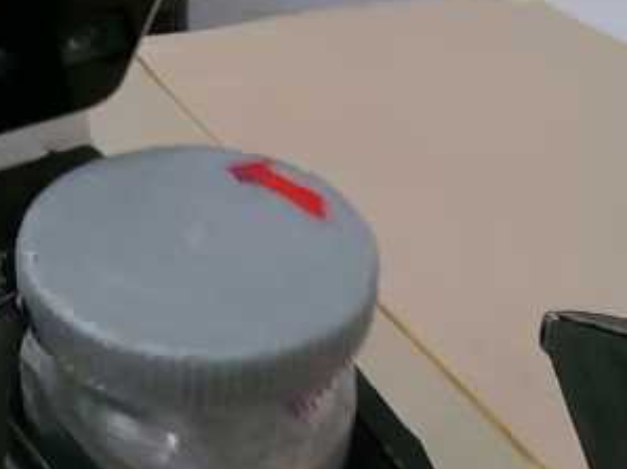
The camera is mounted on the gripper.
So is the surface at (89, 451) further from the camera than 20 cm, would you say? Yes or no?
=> No.
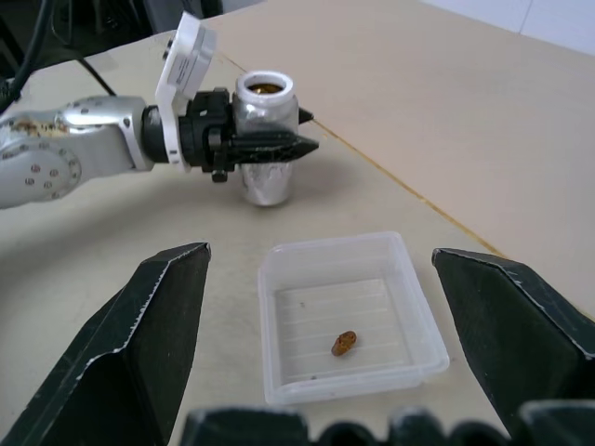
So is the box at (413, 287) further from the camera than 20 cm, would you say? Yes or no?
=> Yes.
